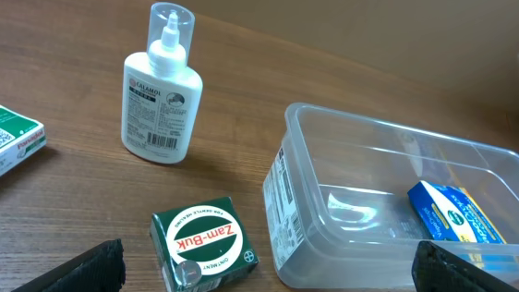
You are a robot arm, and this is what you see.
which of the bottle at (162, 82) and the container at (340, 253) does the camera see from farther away The bottle.
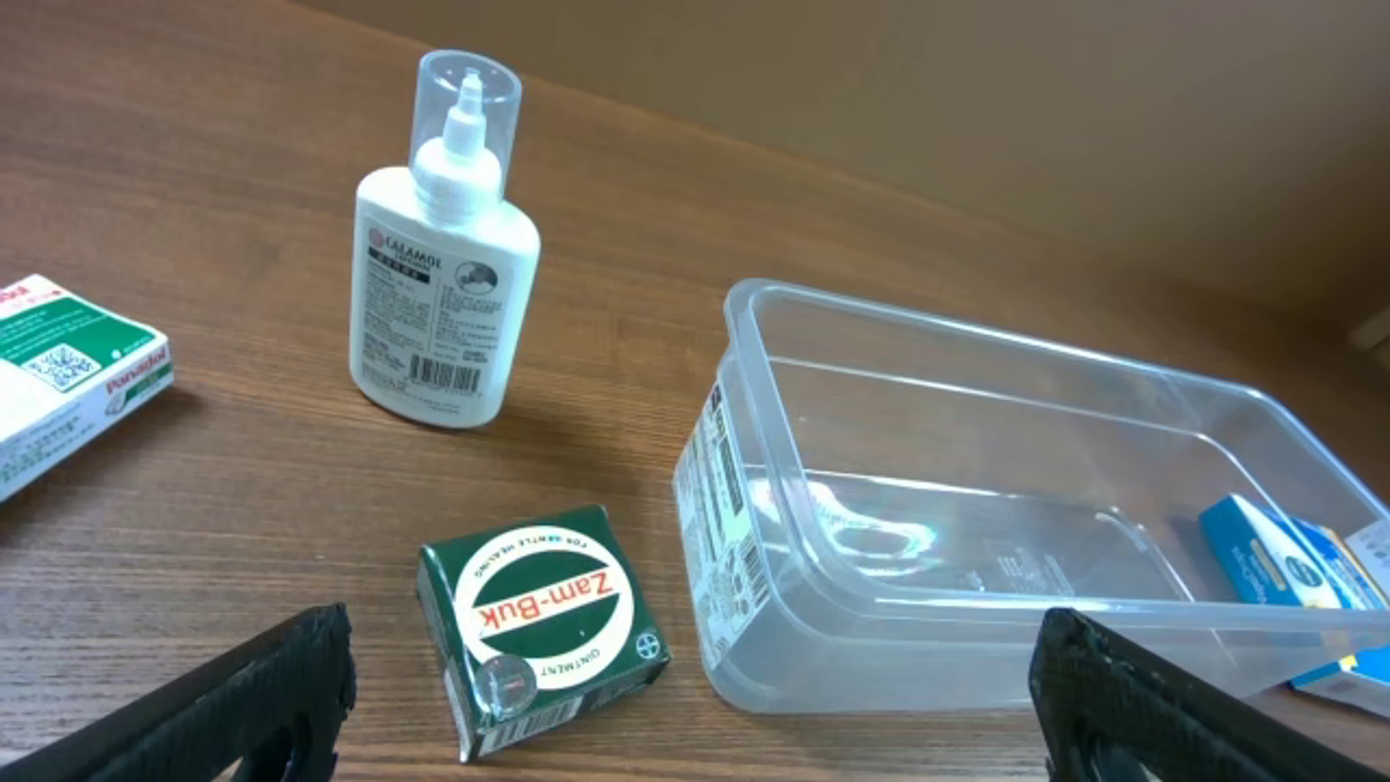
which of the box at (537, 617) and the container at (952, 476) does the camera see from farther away The container.
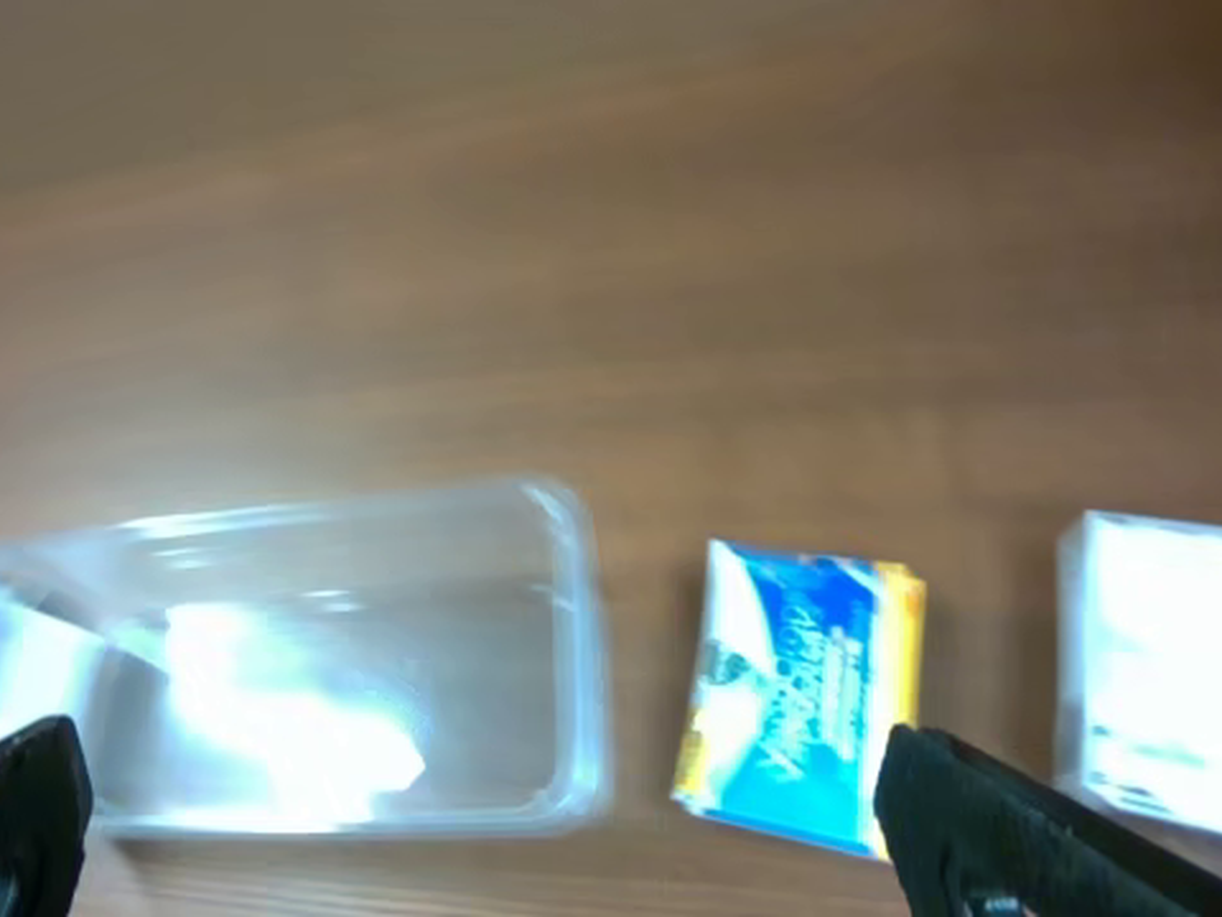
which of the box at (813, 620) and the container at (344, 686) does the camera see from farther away The container.
